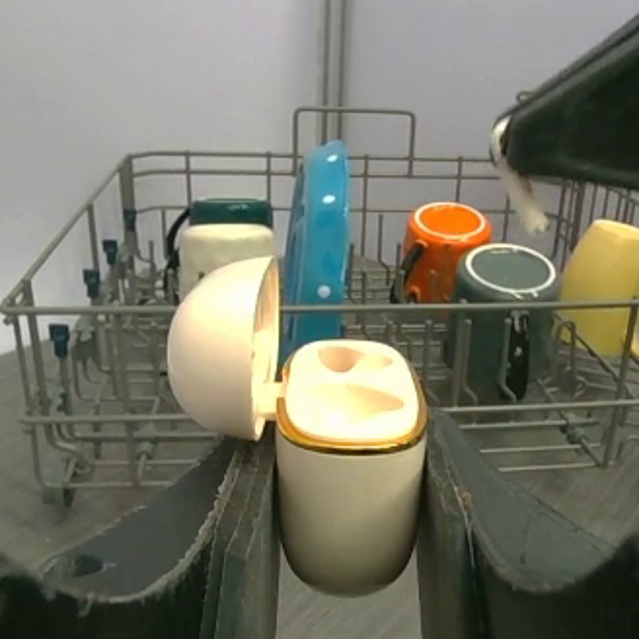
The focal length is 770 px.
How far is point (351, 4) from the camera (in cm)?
94.6
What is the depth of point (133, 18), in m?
0.757
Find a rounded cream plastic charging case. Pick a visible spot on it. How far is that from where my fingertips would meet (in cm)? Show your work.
Where the fingertips would meet: at (349, 423), depth ≈ 14.9 cm
Rounded cream plastic charging case: at (345, 404), depth ≈ 11.3 cm
Ahead = object depth − fingertip depth = 11.3 − 14.9 = -3.6 cm
Right of the fingertips ≈ 0.0 cm
Down from the fingertips ≈ -0.7 cm
Straight-line distance = √(ahead² + right² + down²) = √((-3.6)² + 0.0² + (-0.7)²) = 3.7 cm
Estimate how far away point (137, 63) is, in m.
0.776
